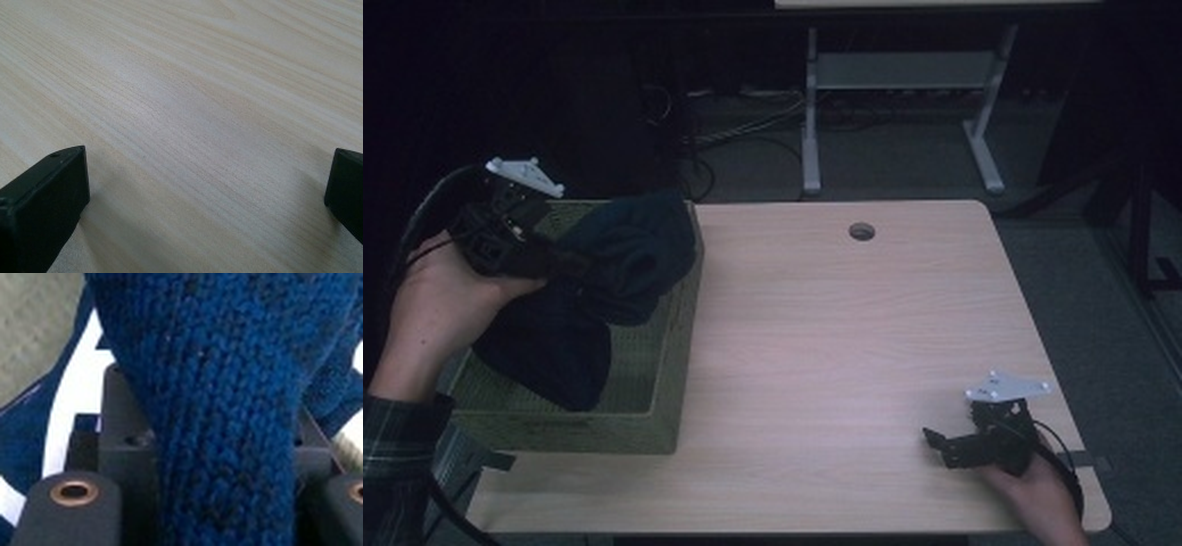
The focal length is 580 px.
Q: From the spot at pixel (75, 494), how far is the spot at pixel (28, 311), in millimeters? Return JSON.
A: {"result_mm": 338}
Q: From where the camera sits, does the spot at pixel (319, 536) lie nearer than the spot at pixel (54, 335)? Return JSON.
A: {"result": true}
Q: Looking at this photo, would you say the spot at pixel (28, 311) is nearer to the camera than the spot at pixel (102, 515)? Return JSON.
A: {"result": false}
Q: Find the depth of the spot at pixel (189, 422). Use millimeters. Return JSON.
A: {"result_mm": 82}
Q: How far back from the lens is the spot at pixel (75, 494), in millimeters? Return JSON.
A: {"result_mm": 76}
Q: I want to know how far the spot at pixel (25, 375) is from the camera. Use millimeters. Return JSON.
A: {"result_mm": 382}
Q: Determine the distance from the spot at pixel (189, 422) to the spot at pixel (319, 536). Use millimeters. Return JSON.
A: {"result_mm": 23}
